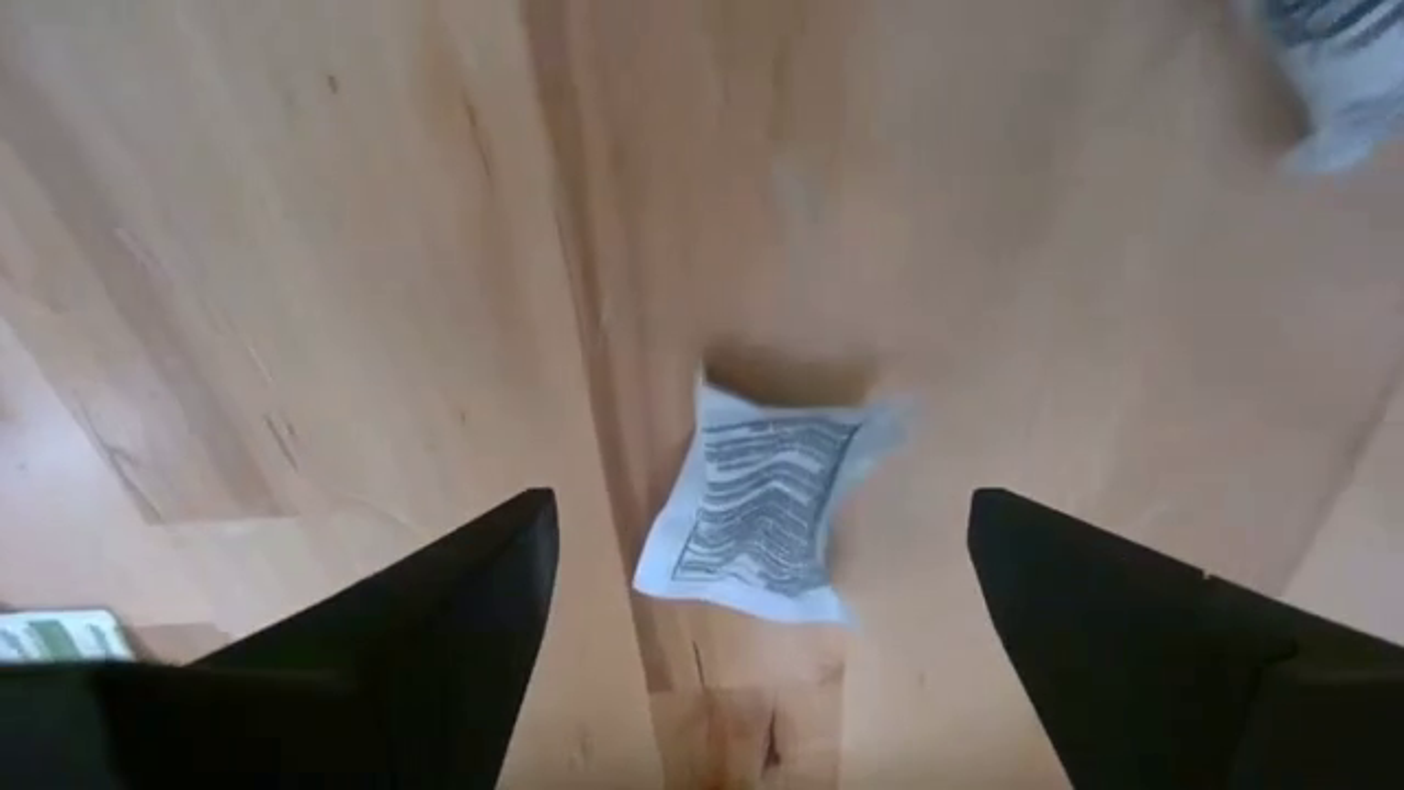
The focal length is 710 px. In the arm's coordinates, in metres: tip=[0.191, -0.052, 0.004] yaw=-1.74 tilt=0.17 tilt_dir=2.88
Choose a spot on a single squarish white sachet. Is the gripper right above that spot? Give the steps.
Single squarish white sachet: pixel (755, 503)
Where the gripper would land: (767, 463)
Error right in the image ≈ -0.002 m
Error up in the image ≈ -0.010 m
Image right, in the arm's axes = (cos(yaw), sin(yaw)) = (cos(-1.74), sin(-1.74)) = (-0.168, -0.986)
Image up, in the arm's axes = (-sin(yaw), cos(yaw)) = (0.986, -0.168)
Move = error right × image right + error up × image up = -0.002 × (-0.168, -0.986) + (-0.010) × (0.986, -0.168) = (-0.010, 0.004) m
Goal = tip + move = (0.191, -0.052) + (-0.010, 0.004) = (0.181, -0.048) m
Length of the move = √((-0.010)² + 0.004²) = 0.011 m
Lined up (within 0.02 m)? 0.011 < 0.02, so yes
